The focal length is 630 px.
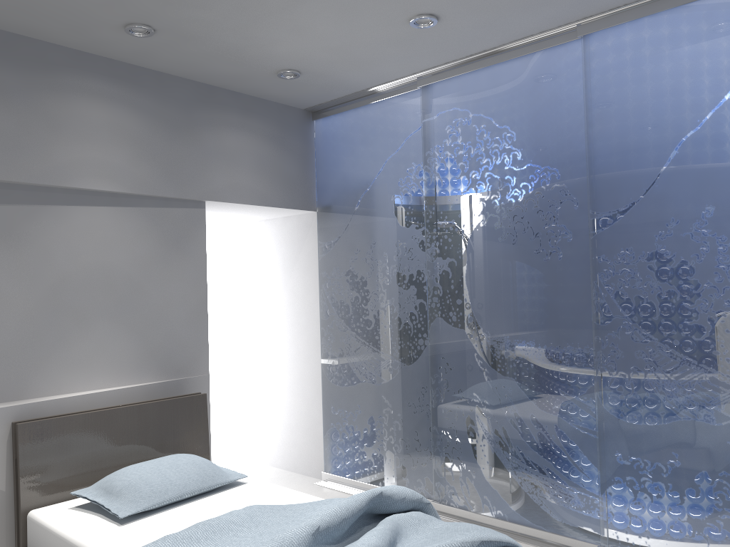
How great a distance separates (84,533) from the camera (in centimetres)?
264

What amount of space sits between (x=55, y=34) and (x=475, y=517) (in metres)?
3.49

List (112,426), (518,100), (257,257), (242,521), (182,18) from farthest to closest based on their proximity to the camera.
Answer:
(257,257) > (518,100) > (112,426) > (182,18) > (242,521)

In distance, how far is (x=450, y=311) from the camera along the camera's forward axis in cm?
384

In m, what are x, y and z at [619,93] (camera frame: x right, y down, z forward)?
(1.25, -0.89, 3.12)

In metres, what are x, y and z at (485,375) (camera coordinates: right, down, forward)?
(0.70, 0.59, 3.67)

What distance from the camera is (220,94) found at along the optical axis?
4.11m

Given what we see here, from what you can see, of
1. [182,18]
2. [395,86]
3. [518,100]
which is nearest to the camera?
[182,18]

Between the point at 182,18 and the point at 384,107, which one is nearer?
the point at 182,18

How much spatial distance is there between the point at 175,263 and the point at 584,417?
2498 millimetres

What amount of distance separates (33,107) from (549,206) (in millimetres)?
2736

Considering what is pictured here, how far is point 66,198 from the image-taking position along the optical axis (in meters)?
3.40

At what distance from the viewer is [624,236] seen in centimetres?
310

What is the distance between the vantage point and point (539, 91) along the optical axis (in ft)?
11.3

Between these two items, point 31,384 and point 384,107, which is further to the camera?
point 384,107

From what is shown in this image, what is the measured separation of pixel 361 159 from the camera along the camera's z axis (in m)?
4.38

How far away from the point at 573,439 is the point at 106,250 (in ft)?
8.99

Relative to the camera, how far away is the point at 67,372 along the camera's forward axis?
3367 mm

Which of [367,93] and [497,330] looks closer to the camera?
[497,330]

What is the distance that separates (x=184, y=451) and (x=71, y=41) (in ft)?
7.54

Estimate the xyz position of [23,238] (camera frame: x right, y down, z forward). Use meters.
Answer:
(-1.75, -0.18, 3.23)

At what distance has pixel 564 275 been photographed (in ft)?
10.9

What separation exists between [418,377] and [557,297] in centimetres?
110
